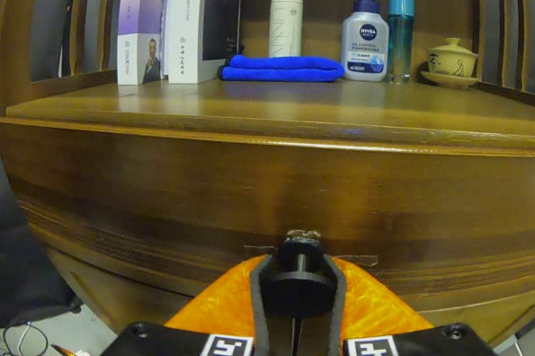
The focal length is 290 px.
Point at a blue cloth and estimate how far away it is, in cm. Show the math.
Location: (248, 69)
Endpoints: (222, 67), (343, 69)
Span in pixels = sqrt((343 - 222)^2 + (69 - 67)^2) = 121 px
Real span ≈ 13.5 cm
Distance from the camera = focal length * real span / span in pixels = 290 * 13.5 / 121 = 32.4 cm
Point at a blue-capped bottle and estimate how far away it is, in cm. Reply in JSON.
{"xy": [400, 6], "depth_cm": 33.2}
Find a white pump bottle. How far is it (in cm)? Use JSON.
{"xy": [284, 47], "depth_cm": 36.6}
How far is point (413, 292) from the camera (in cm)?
15.1
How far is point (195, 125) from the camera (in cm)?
13.7
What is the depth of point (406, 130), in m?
0.131
